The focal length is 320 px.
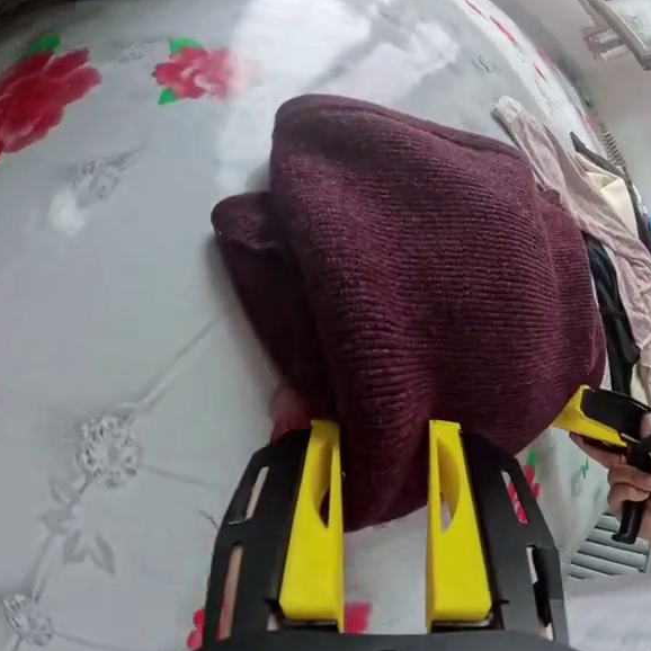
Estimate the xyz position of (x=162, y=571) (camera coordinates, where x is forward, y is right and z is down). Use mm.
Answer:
(120, -92, 114)

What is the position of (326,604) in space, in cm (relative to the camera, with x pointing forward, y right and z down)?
(4.9, -0.3, 5.6)

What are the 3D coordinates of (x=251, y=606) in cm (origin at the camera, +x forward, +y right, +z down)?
(5.0, -2.0, 5.7)

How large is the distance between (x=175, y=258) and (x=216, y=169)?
0.06 meters

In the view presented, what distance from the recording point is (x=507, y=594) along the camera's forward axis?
0.140 ft

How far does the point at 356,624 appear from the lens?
0.457 feet

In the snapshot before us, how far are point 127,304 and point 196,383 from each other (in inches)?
1.99

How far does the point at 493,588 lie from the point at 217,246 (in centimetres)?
18.2

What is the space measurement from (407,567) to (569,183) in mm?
689

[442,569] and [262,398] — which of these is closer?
[442,569]

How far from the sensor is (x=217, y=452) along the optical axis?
14.5cm

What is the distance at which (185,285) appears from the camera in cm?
15.5

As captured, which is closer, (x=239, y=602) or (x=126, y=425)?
(x=239, y=602)

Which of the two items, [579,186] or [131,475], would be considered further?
[579,186]

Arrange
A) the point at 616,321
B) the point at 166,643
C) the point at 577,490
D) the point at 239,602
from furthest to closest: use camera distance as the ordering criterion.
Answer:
the point at 616,321 > the point at 577,490 > the point at 166,643 > the point at 239,602

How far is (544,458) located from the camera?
0.28 m

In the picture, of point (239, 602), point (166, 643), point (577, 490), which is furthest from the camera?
point (577, 490)

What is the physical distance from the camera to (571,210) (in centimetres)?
47.7

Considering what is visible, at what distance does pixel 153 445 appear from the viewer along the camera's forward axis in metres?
0.14

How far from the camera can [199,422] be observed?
5.83 inches

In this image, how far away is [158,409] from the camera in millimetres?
145

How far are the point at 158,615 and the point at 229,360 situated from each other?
0.14 m

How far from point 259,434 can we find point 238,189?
0.14m
